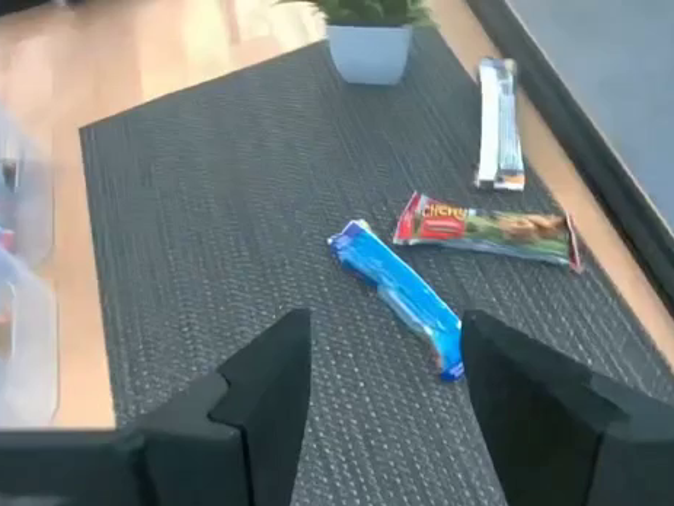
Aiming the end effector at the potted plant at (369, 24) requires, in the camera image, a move up.
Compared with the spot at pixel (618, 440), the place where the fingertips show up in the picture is higher.
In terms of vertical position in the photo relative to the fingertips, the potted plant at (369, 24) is further up.
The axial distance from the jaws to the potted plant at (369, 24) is 32.2 cm.
